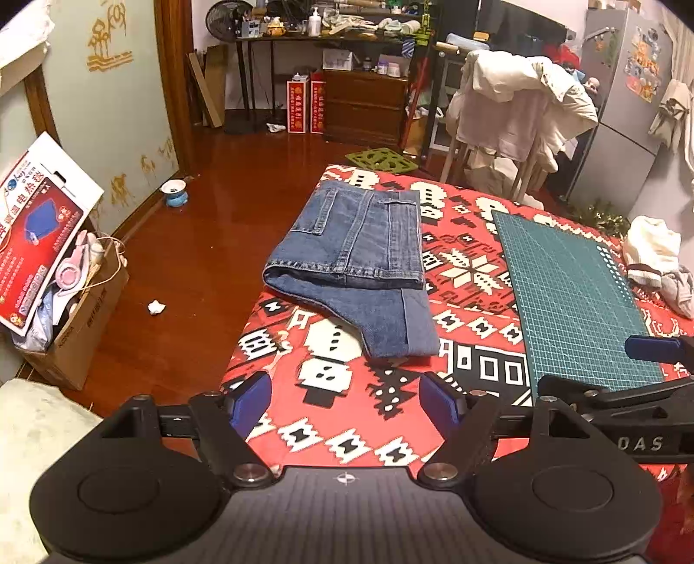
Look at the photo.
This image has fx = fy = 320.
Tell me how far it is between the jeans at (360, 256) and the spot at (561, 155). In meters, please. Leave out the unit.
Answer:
1.93
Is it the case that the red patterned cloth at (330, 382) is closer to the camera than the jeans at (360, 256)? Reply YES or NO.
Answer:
YES.
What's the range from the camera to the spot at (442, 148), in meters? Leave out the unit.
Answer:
1.86
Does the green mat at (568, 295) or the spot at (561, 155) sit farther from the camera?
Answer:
spot at (561, 155)
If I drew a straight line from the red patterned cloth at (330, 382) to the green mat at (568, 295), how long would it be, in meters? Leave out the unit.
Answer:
0.39
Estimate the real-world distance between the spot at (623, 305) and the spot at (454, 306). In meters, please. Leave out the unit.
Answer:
0.36
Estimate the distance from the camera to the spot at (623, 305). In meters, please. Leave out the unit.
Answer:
0.42
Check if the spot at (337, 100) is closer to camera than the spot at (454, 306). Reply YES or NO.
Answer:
NO.
